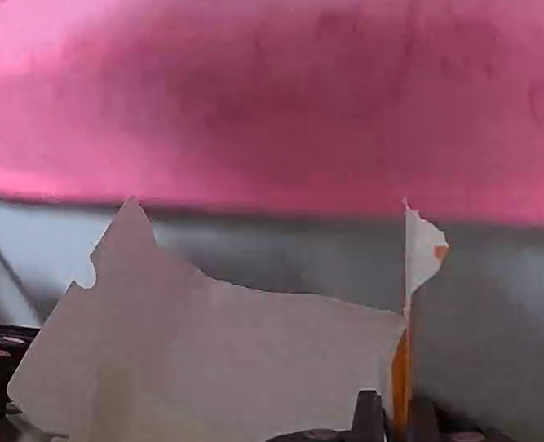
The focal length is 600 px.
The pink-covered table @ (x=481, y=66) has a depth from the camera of 183 millimetres.
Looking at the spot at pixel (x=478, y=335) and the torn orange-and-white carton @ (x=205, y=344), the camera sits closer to the torn orange-and-white carton @ (x=205, y=344).
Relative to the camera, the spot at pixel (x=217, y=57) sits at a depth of 232 millimetres.
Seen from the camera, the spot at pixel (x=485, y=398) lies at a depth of 357 millimetres.
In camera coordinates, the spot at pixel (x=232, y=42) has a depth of 226 millimetres.
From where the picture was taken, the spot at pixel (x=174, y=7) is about 270 millimetres away.
